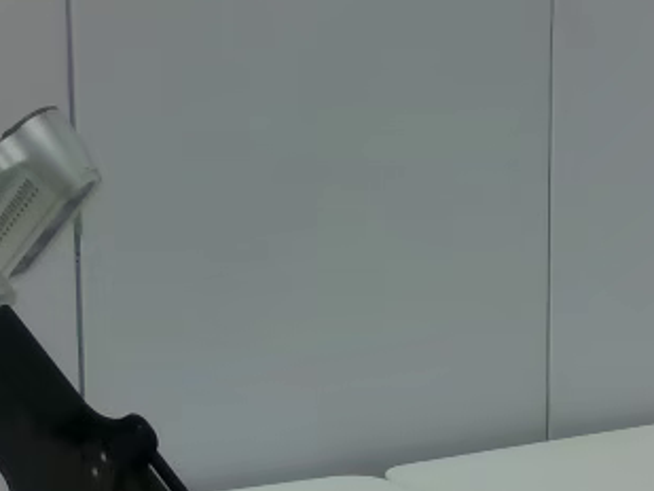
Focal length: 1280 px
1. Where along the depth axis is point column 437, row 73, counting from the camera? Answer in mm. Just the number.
991
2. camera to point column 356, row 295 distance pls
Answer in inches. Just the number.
38.3
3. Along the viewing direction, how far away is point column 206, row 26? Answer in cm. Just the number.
89.6
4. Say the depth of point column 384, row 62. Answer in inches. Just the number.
38.1
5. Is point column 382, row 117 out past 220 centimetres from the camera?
No
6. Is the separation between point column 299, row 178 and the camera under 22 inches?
No
